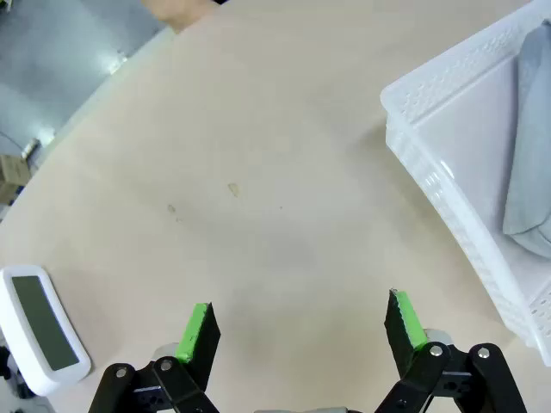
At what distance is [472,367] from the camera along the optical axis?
7.8 cm

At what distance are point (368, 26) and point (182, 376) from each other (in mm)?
312

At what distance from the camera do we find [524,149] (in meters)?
0.208

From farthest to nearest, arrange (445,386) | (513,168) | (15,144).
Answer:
(15,144) > (513,168) > (445,386)

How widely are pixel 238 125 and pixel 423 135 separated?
160 mm

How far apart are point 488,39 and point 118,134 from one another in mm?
350

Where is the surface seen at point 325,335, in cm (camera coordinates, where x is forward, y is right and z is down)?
(23.1, 4.0, 9.8)

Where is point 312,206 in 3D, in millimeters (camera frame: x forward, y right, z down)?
(246, 29, -3)

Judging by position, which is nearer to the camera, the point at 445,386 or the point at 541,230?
the point at 445,386

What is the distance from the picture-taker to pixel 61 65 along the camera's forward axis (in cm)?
118.8

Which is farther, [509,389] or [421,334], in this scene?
[421,334]

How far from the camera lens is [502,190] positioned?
8.53 inches

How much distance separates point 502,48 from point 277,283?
0.291m

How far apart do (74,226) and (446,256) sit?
35.9 cm

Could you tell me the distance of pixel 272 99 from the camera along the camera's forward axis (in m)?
0.264

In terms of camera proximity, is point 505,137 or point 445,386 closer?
point 445,386

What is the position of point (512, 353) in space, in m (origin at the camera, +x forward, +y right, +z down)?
(0.196, 0.209, 0.125)

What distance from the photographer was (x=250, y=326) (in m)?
0.242

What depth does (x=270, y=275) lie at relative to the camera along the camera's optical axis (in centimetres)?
24.5

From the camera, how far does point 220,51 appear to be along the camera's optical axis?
282 mm

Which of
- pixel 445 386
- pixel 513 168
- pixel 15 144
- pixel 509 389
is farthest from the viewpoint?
pixel 15 144

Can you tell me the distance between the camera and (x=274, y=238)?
0.814 ft

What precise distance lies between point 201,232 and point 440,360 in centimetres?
21.4
